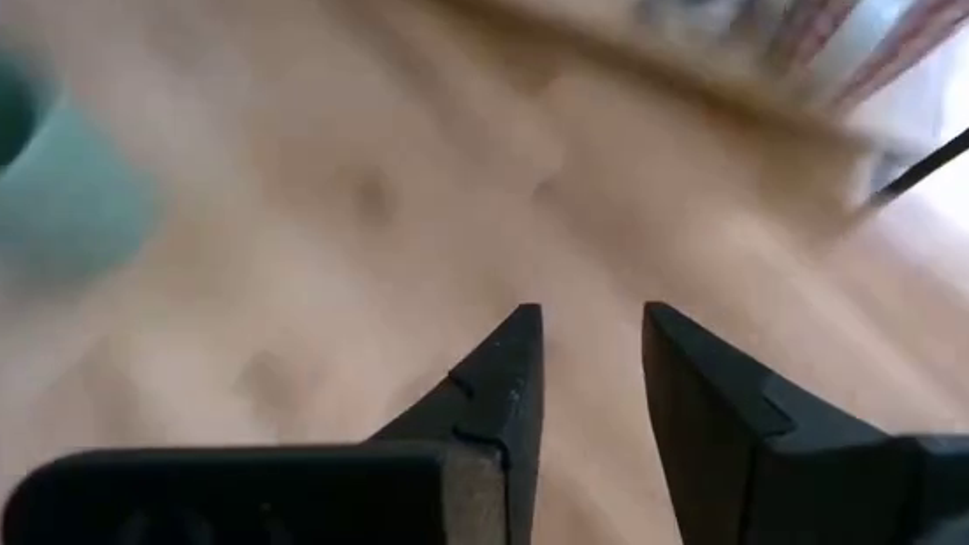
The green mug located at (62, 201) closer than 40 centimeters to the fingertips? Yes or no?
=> Yes.
